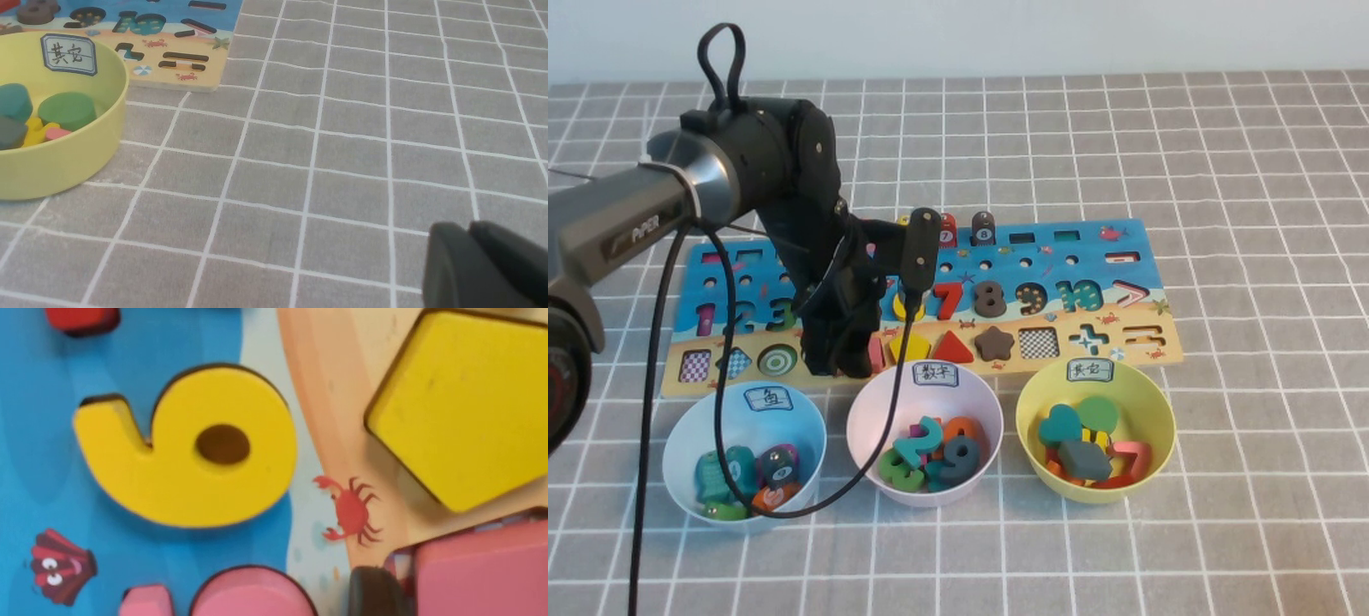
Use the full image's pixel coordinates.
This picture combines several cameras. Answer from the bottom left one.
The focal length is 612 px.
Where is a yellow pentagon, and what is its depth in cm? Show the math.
Position in the image: (474, 402)
Edge pixels: (434, 495), (530, 322)
Size in the image = √((530 − 434)² + (495 − 322)²) = 198 px
True size ≈ 3.3 cm
Depth = focal length × true size / size in the image = 612 × 3.3 / 198 = 10.2 cm
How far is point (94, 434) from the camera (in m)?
0.108
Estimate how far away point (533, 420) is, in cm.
10.7
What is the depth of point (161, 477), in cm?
10.9
